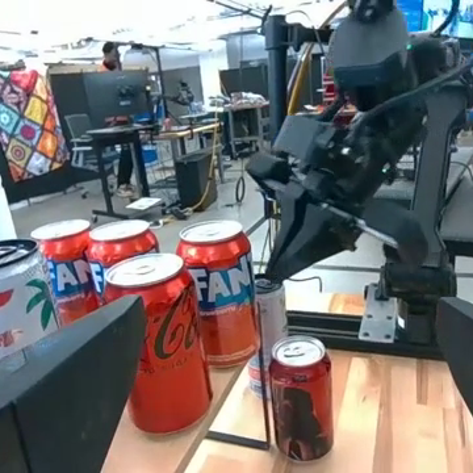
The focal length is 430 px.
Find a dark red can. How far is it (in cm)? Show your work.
Position in the image: (298, 393)
Endpoints: (272, 399), (331, 397)
Apparent span = sqrt((331 - 272)^2 + (399 - 397)^2) = 59 px
Physical span: about 6.0 cm
Depth = focal length * physical span / apparent span = 430 * 6.0 / 59 = 43.7 cm
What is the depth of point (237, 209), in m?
4.42
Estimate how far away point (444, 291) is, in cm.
57.0
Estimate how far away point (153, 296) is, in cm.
27.9
